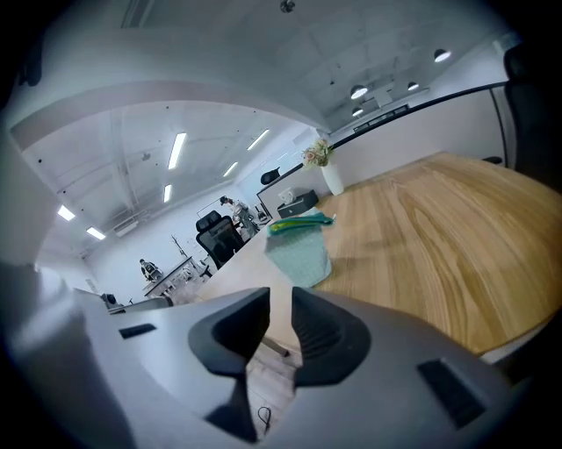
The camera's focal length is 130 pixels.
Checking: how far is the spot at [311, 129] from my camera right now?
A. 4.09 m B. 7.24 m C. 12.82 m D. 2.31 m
A.
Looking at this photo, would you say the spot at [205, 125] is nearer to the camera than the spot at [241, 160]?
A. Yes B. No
A.
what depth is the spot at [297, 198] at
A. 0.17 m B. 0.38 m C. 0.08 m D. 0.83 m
D.
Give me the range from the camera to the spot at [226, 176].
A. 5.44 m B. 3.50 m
A.
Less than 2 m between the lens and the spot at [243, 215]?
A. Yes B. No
B.
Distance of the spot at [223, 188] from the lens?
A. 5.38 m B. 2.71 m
A.
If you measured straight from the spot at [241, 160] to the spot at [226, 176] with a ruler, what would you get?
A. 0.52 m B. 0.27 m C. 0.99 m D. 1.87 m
C.
